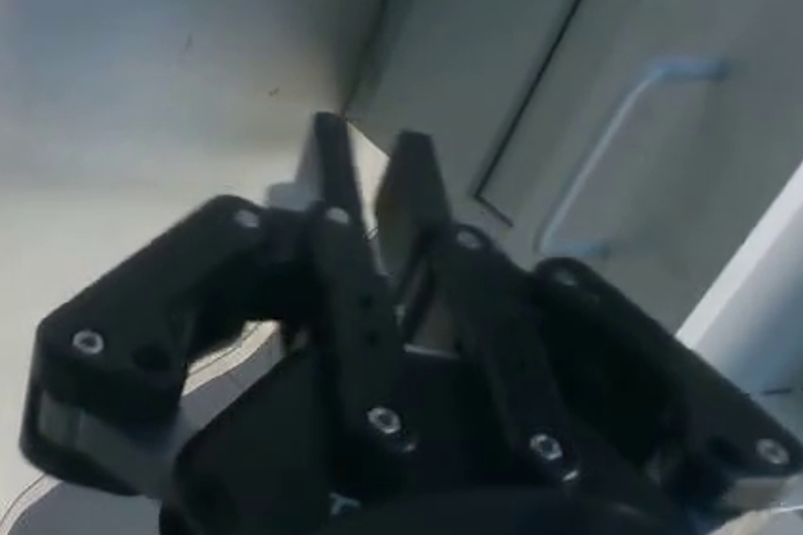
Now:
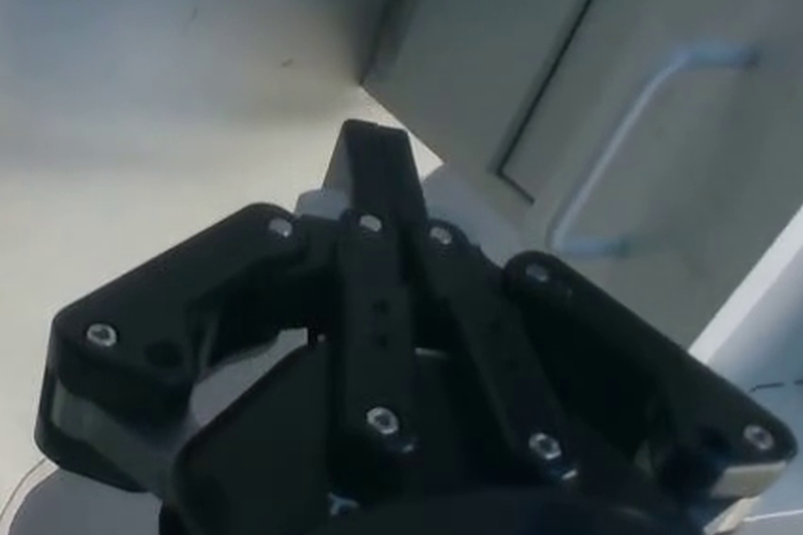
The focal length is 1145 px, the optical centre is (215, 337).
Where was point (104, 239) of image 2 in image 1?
[99, 260]
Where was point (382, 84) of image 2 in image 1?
[365, 114]
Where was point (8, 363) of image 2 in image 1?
[4, 383]
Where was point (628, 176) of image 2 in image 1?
[610, 184]
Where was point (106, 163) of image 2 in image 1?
[103, 186]
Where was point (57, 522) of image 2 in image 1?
out of view
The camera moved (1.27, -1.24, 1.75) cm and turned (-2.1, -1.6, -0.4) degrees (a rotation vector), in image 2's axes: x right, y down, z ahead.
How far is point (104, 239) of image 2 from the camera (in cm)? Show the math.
Match in image 1: (99, 260)
Lens distortion: small
Without the rotation = (99, 260) rotated by (2.1, 1.6, 0.4) degrees = (132, 217)
Parallax in x = 132 - 104 = 28 px
Pixels from centre = 132 - 215 = -83 px
Depth = (focal length · move right - pixels from centre · move ahead) / parallax = (1145 · 1.27 - (-83) · 1.75) / 28 = (1454.15 - (-145.25)) / 28 = 1599.4 / 28 = 57.1 cm
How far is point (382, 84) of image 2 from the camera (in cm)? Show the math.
Match in image 1: (365, 114)
Lens distortion: small
Without the rotation = (365, 114) rotated by (2.1, 1.6, 0.4) degrees = (401, 70)
Parallax in x = 401 - 382 = 19 px
Pixels from centre = 401 - 215 = 186 px
Depth = (focal length · move right - pixels from centre · move ahead) / parallax = (1145 · 1.27 - 186 · 1.75) / 19 = (1454.15 - 325.5) / 19 = 1128.65 / 19 = 59.4 cm
